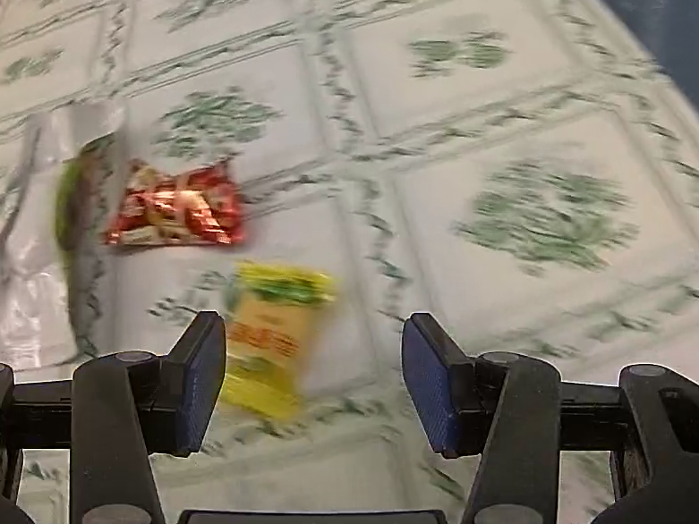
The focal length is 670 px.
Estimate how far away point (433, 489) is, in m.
0.15
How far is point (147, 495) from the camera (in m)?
0.06
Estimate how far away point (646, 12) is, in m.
0.75
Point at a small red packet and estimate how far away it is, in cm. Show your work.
Location: (196, 206)
Edges: (174, 175), (174, 244)
Apparent span = 244 − 175 = 69 px
Physical span ≈ 2.4 cm
Depth = focal length × physical span / apparent span = 670 × 2.4 / 69 = 23.3 cm
